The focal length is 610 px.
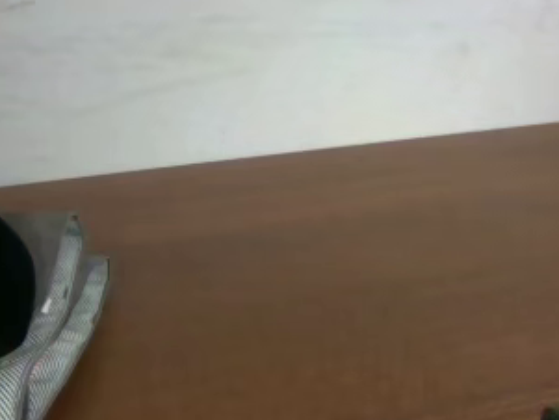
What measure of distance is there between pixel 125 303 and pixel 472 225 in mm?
292

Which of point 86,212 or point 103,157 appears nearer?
point 86,212

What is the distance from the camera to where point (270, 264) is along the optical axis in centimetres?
46.0

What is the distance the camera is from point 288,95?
0.631m

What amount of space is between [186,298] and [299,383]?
4.49 inches

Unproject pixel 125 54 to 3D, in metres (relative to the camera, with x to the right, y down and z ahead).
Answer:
(-0.146, -0.146, 0.567)

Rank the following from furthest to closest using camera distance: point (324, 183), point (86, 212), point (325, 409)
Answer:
point (324, 183) > point (86, 212) > point (325, 409)

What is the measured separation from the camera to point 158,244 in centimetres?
48.8

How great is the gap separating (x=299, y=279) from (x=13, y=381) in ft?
0.707

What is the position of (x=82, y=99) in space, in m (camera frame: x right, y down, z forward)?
(-0.190, -0.106, 0.573)

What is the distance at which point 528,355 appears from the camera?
0.373 m

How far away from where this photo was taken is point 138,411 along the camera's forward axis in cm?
32.7

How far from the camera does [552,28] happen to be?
2.245 feet

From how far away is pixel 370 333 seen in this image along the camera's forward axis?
0.389m

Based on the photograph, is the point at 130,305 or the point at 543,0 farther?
the point at 543,0

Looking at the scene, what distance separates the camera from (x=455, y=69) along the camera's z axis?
0.674 m

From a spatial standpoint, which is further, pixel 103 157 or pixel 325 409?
pixel 103 157

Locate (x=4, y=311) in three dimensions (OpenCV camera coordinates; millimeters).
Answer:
(-159, 59, 338)

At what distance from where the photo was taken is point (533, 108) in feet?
2.379

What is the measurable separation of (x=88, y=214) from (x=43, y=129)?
108mm

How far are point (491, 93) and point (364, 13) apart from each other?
18.6cm

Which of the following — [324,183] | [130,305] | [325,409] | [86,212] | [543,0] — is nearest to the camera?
[325,409]

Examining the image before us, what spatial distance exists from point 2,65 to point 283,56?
266 millimetres
